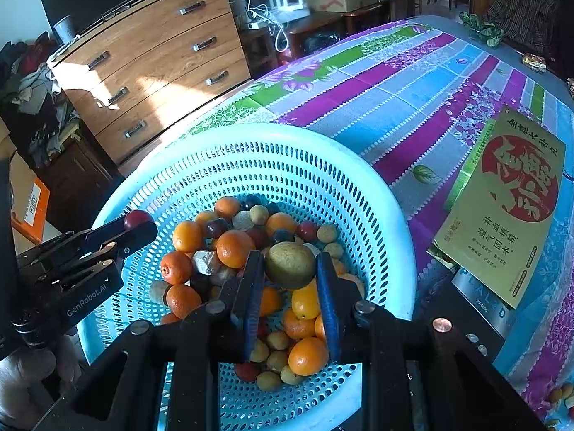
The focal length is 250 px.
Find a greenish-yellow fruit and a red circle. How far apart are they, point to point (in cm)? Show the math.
Greenish-yellow fruit: at (290, 265), depth: about 11.0 cm
Red circle: at (510, 204), depth: about 19.0 cm
Gap in the image plane: about 22.7 cm
Depth gap = 19.0 - 11.0 = 8.0 cm
Distance = sqrt(gap in the image plane^2 + depth gap^2) = sqrt(22.7^2 + 8.0^2) = 24.1 cm
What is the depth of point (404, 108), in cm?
44.3
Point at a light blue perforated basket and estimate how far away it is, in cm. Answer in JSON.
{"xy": [273, 142], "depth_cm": 29.2}
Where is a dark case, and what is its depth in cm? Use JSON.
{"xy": [475, 308], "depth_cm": 16.2}
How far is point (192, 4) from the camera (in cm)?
73.0
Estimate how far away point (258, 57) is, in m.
1.157
